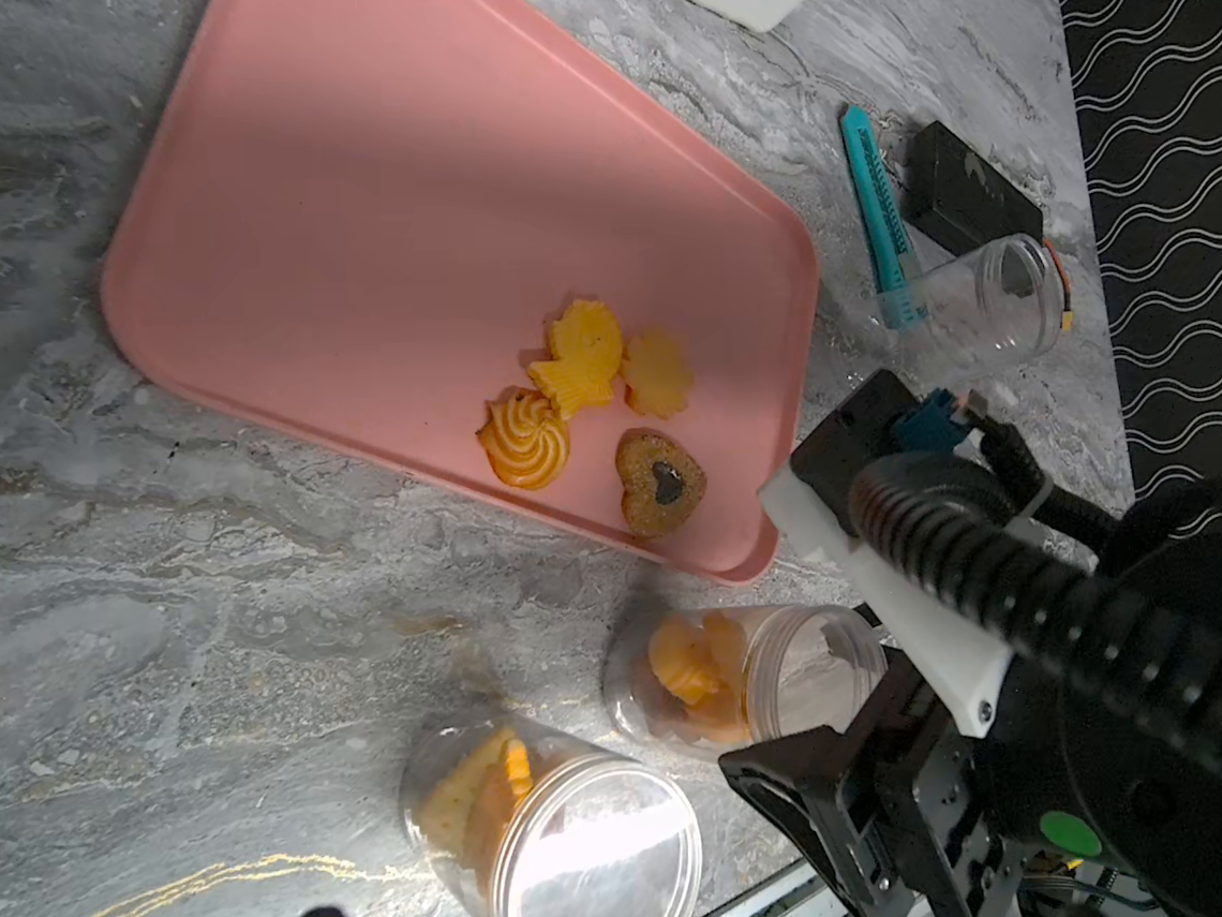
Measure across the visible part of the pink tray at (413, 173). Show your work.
Real size ≈ 31.1 cm
Edges: (165, 116), (807, 338)
Size in the image = √((807 − 165)² + (338 − 116)²) = 679 px
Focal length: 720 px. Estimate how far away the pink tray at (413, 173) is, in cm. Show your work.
Distance = focal length × real size ÷ size in the image = 720 × 31.1 ÷ 679 = 33.0 cm
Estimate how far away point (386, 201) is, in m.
0.298
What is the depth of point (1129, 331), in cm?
73.7
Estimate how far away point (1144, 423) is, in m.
0.736
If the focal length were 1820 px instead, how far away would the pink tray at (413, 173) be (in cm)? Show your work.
Distance = focal length × real size ÷ size in the image = 1820 × 31.1 ÷ 679 = 83.4 cm
